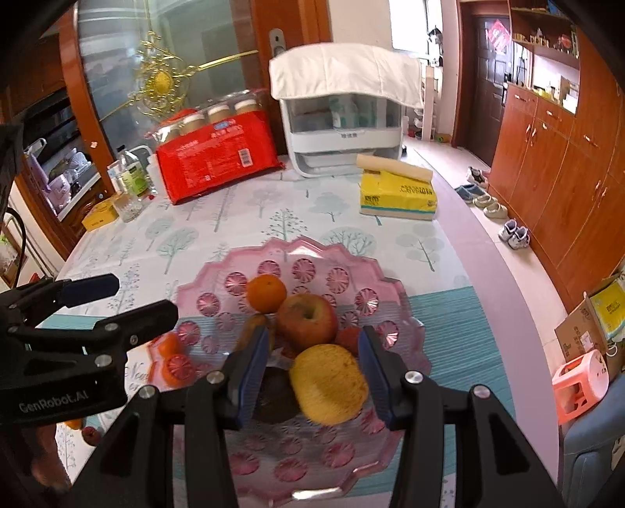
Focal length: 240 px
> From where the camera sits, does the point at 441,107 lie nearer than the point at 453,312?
no
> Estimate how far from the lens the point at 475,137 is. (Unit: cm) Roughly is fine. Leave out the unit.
212
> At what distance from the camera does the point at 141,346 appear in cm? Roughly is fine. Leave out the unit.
28
